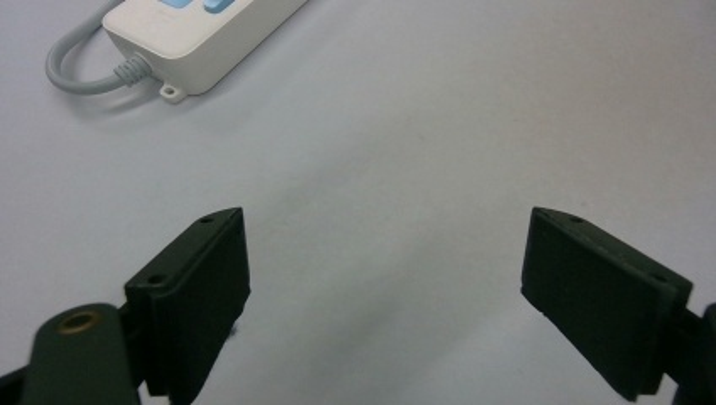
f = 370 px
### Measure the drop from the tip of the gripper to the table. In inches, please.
2 inches

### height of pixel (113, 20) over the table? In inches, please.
1 inch

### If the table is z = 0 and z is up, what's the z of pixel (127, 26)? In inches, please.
1 inch

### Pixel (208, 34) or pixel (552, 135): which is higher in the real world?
pixel (208, 34)

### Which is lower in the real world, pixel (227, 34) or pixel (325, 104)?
pixel (325, 104)

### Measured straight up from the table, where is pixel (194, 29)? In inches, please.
1 inch

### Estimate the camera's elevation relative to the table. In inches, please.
6 inches

